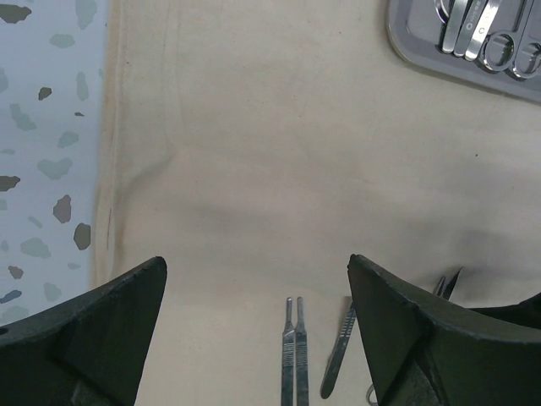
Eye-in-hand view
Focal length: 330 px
How much do the fingers need to go left or right to get in line with the cloth at [275, 147]?
0.3 inches right
State the lateral offset of the scissors at [516, 41] with respect to the gripper tips.
[A] 7.6 inches right [B] 7.6 inches left
A
Depth estimate for the cloth at [275, 147], please.
[A] 9.5 inches [B] 5.1 inches
A
